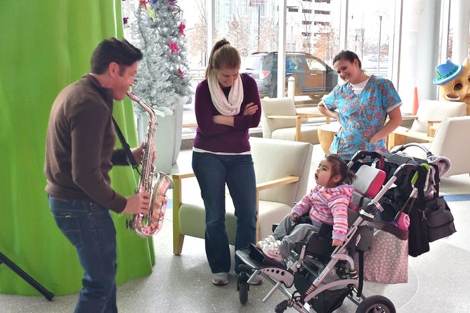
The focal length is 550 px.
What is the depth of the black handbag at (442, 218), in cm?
291.0
